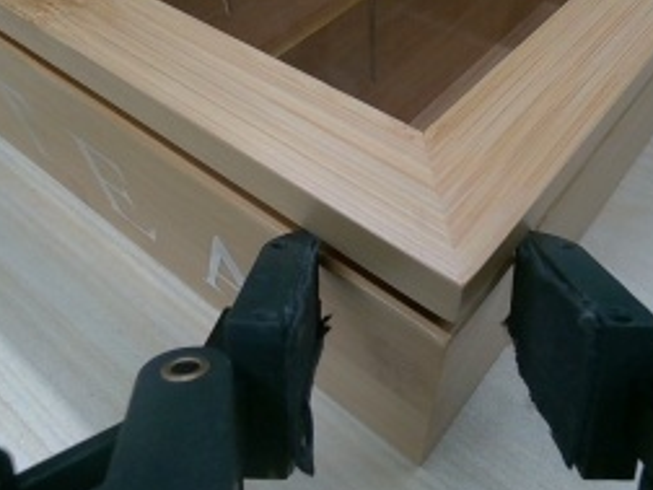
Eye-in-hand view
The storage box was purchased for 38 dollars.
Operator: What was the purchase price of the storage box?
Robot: 38 dollars
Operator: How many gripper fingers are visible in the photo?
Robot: There are two gripper fingers visible.
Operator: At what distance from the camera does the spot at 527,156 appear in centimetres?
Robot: approx. 8.8 cm
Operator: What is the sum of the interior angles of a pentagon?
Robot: The interior angles of a pentagon sum to 540 degrees.
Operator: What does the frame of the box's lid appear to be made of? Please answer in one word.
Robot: Wood
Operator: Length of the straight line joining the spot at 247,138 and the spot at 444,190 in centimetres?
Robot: approx. 3.2 cm
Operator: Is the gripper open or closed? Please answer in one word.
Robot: Open
